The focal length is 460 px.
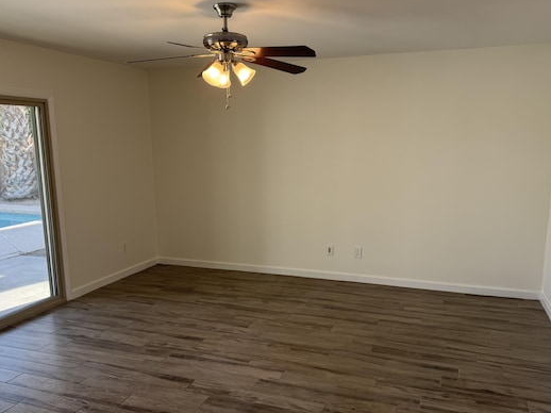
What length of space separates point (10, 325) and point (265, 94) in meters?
3.41

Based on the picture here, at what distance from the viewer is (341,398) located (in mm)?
2765

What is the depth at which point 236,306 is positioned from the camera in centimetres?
438

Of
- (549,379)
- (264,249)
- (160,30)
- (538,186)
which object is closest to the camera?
(549,379)

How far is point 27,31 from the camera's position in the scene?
3.54 meters

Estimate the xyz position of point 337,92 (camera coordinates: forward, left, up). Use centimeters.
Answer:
(487, -66, 120)

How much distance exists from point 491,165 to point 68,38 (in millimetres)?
3976

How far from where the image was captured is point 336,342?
355 centimetres

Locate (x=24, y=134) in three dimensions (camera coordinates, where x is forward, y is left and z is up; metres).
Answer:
(4.14, 2.27, 0.65)

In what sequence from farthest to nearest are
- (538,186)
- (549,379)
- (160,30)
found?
1. (538,186)
2. (160,30)
3. (549,379)

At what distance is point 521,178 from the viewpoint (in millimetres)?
4365

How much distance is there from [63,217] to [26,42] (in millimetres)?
1599

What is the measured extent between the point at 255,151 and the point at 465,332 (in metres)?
2.91

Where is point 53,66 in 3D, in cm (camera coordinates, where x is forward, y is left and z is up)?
(429, 207, 130)

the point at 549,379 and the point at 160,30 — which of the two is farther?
the point at 160,30

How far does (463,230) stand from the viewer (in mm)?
4601

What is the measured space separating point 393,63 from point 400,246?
6.15 ft

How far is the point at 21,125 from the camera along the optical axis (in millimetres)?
4107

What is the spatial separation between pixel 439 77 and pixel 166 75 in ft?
10.1

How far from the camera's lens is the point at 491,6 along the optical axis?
2.97 m

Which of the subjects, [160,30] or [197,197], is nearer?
[160,30]

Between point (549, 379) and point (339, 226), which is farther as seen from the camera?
point (339, 226)

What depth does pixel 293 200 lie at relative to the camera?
206 inches
